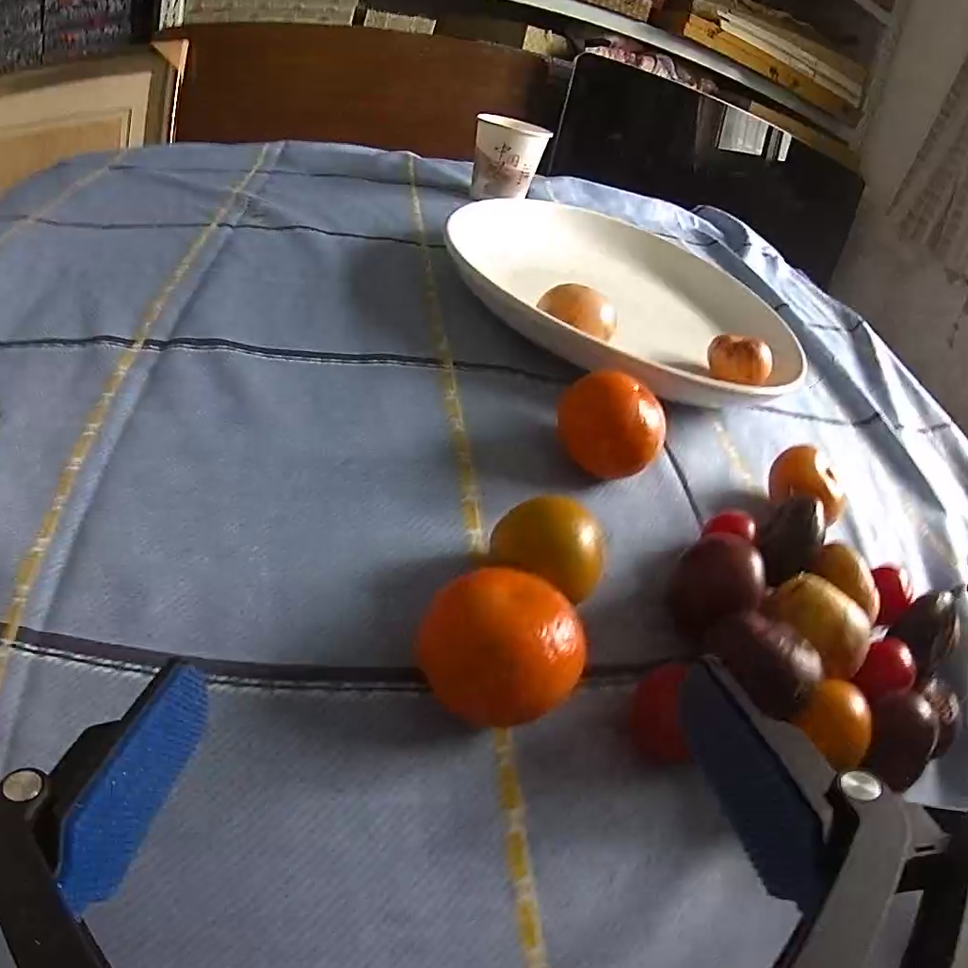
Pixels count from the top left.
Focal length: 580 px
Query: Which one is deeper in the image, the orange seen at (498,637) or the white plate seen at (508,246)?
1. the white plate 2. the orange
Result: 1
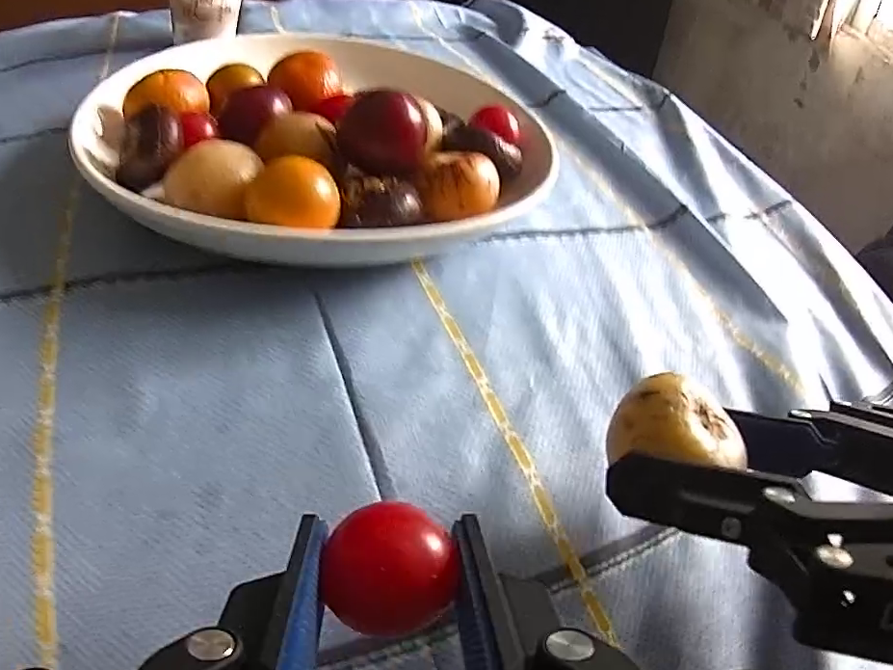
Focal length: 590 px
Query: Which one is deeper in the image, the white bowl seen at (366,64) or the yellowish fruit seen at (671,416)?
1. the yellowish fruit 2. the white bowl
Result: 2
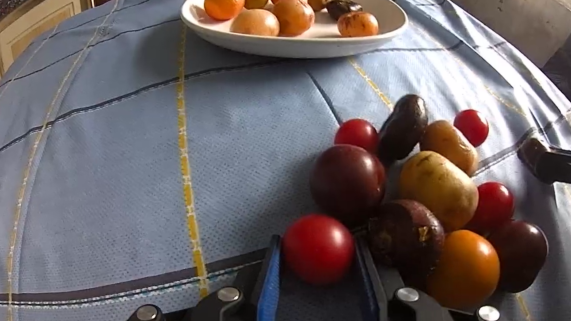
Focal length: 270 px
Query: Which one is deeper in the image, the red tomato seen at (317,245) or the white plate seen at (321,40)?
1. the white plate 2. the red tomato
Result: 1
